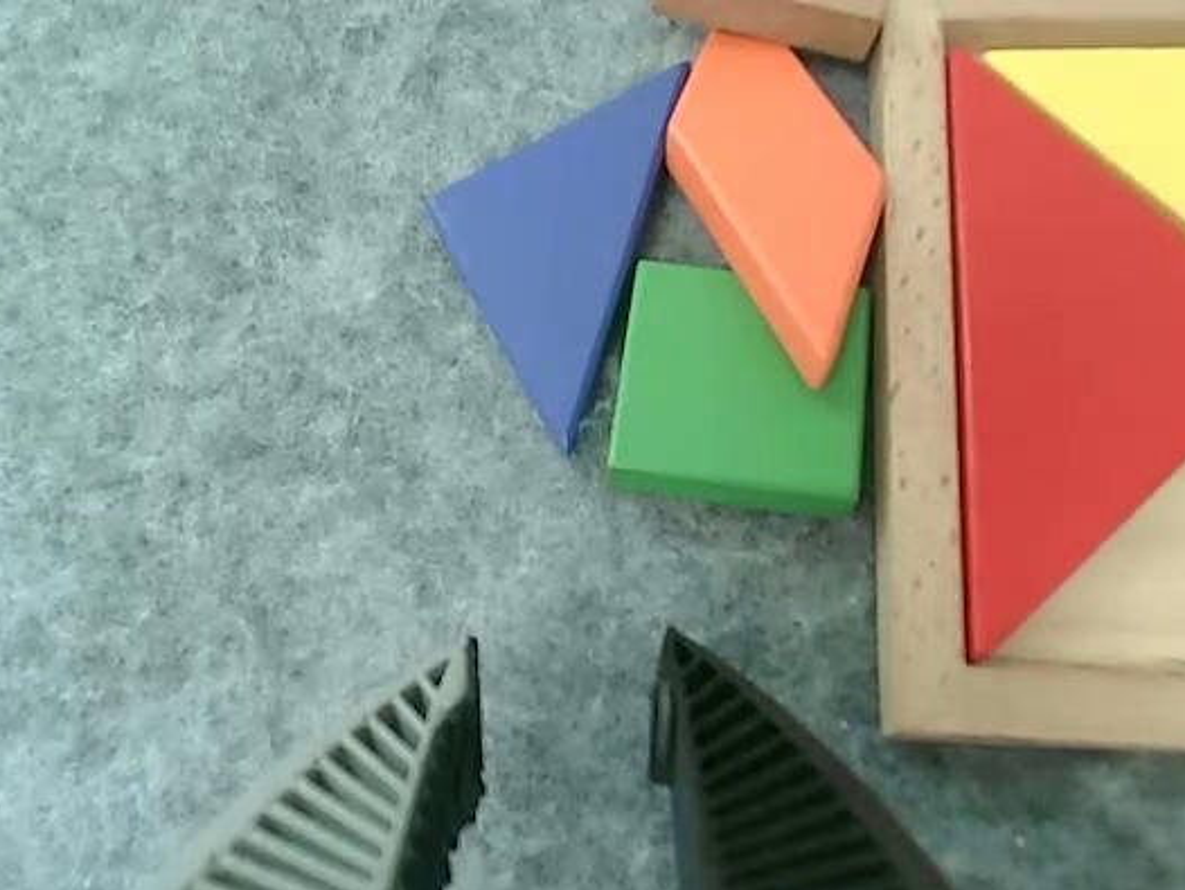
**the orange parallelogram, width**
25 millimeters wide.

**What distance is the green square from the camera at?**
Maybe 140 millimeters.

